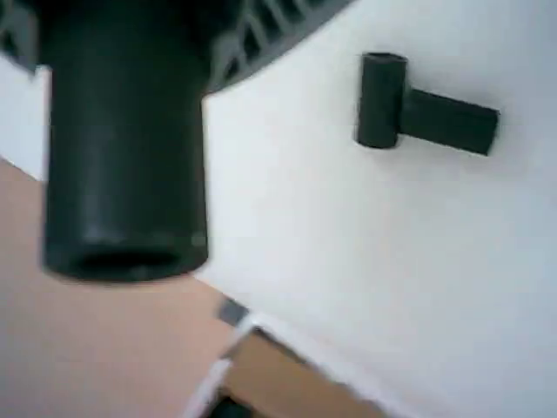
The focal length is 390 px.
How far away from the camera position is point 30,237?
1.039 feet

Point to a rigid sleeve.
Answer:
[125,157]
